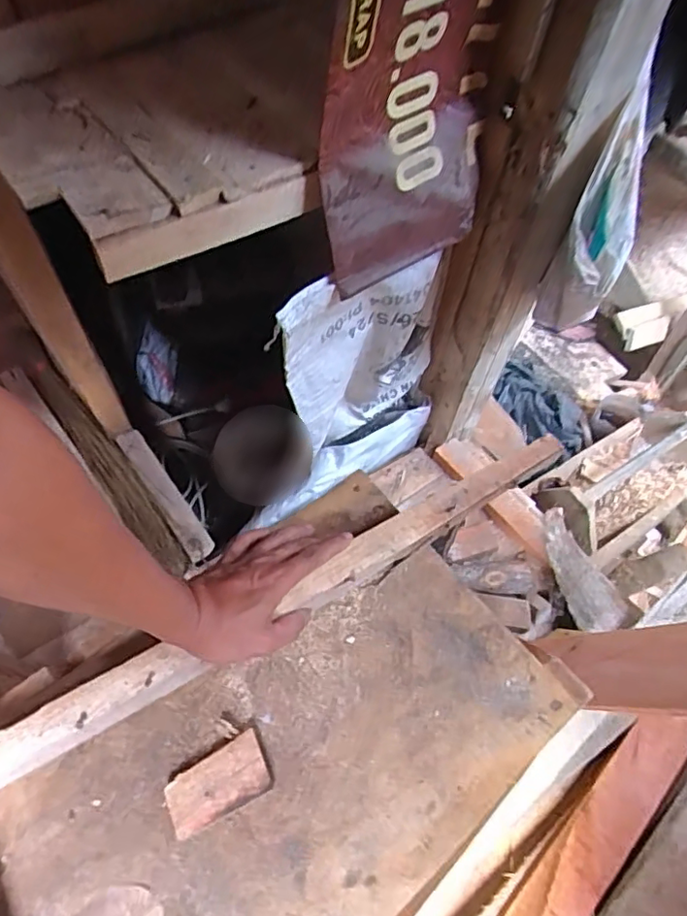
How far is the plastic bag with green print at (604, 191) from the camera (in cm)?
74.1
